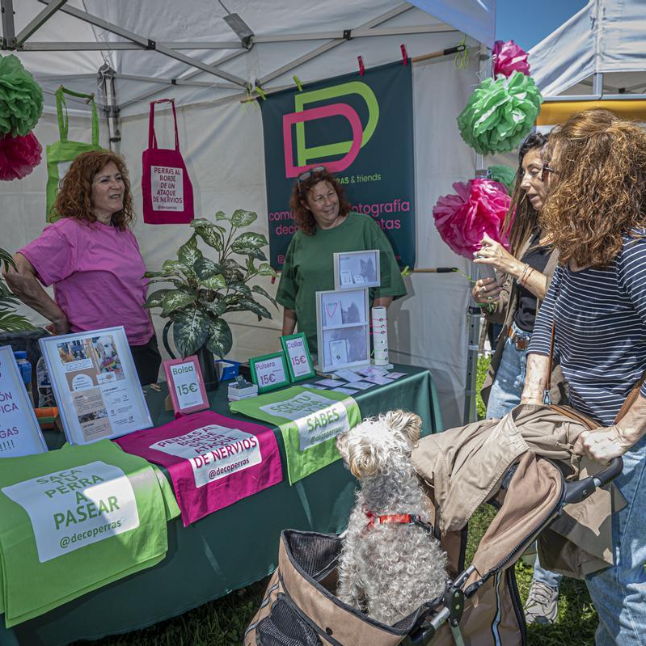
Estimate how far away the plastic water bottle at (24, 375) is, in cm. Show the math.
Endpoints: (15, 350), (30, 396)
Physical span ≈ 17.1 cm
Span in the image = √((30 - 15)² + (396 - 350)²) = 48 px
Focal length ≈ 550 px
Depth = focal length × physical span / span in the image = 550 × 17.1 / 48 = 195.9 cm
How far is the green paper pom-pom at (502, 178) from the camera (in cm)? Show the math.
Endpoints: (488, 167), (514, 187)
Physical span ≈ 15.1 cm
Span in the image = √((514 - 488)² + (187 - 167)²) = 33 px
Depth = focal length × physical span / span in the image = 550 × 15.1 / 33 = 251.7 cm
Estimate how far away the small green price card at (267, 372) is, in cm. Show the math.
Endpoints: (251, 377), (287, 368)
Physical span ≈ 15.8 cm
Span in the image = √((287 - 251)² + (377 - 368)²) = 37 px
Depth = focal length × physical span / span in the image = 550 × 15.8 / 37 = 234.9 cm
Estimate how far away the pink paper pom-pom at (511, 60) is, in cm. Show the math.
Endpoints: (491, 64), (529, 64)
Physical span ≈ 16.1 cm
Span in the image = 529 - 491 = 38 px
Depth = focal length × physical span / span in the image = 550 × 16.1 / 38 = 233.0 cm
